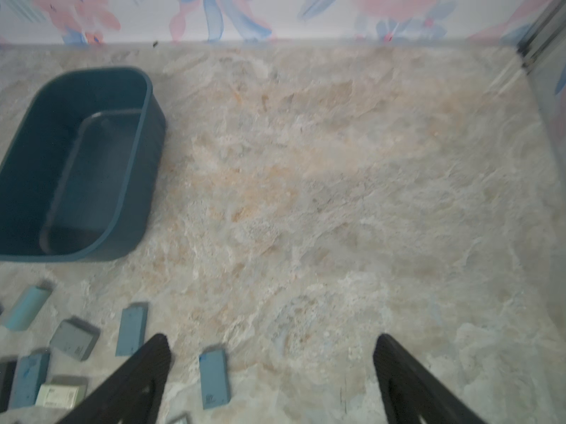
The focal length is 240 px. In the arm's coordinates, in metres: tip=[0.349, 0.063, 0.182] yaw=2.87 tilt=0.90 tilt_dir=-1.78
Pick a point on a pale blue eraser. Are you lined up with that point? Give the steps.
Pale blue eraser: pixel (33, 298)
Where the gripper would land if it went straight down: (287, 336)
Offset right in the image ≈ -0.290 m
Offset up in the image ≈ 0.034 m
Image right, in the arm's axes = (cos(yaw), sin(yaw)) = (cos(2.87), sin(2.87)) = (-0.963, 0.268)
Image up, in the arm's axes = (-sin(yaw), cos(yaw)) = (-0.268, -0.963)
Move = offset right · image right + offset up · image up = -0.290 · (-0.963, 0.268) + 0.034 · (-0.268, -0.963) = (0.270, -0.110) m
Goal = tip + move = (0.349, 0.063) + (0.270, -0.110) = (0.619, -0.047) m
Distance to move = √(0.270² + (-0.110)²) = 0.292 m
Lined up (within 0.02 m)? 0.292 ≥ 0.02, so no
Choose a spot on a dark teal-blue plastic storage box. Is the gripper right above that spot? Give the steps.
Dark teal-blue plastic storage box: pixel (66, 206)
Where the gripper would land if it went straight down: (287, 336)
Offset right in the image ≈ -0.296 m
Offset up in the image ≈ 0.144 m
Image right, in the arm's axes = (cos(yaw), sin(yaw)) = (cos(2.87), sin(2.87)) = (-0.963, 0.268)
Image up, in the arm's axes = (-sin(yaw), cos(yaw)) = (-0.268, -0.963)
Move = offset right · image right + offset up · image up = -0.296 · (-0.963, 0.268) + 0.144 · (-0.268, -0.963) = (0.246, -0.218) m
Goal = tip + move = (0.349, 0.063) + (0.246, -0.218) = (0.595, -0.155) m
Distance to move = √(0.246² + (-0.218)²) = 0.329 m
Lined up (within 0.02 m)? 0.329 ≥ 0.02, so no
